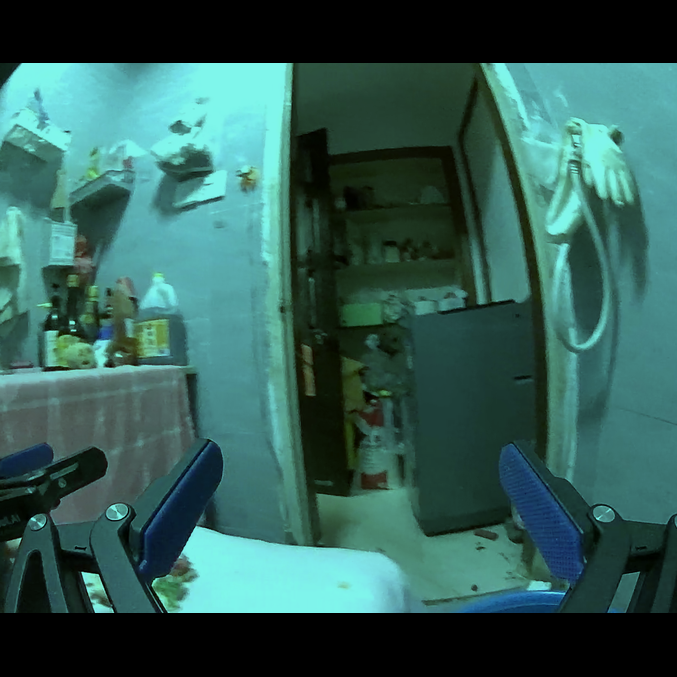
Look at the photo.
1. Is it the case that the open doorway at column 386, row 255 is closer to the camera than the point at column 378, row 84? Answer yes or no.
no
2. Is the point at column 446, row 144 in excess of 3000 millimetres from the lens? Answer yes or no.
no
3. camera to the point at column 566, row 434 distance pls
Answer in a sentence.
Seen from the camera, the point at column 566, row 434 lies at a depth of 674 millimetres.
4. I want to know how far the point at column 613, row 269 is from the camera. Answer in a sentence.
Looking through the camera, the point at column 613, row 269 is about 575 millimetres away.
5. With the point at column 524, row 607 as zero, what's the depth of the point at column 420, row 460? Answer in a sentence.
How much farther the point at column 420, row 460 is than the point at column 524, row 607 from the camera: 823 millimetres.
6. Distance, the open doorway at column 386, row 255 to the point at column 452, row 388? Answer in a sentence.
A string stretched from the open doorway at column 386, row 255 to the point at column 452, row 388 would measure 1207 millimetres.
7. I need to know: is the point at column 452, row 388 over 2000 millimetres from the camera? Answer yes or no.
no
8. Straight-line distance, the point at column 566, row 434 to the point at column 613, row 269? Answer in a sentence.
A string stretched from the point at column 566, row 434 to the point at column 613, row 269 would measure 428 millimetres.
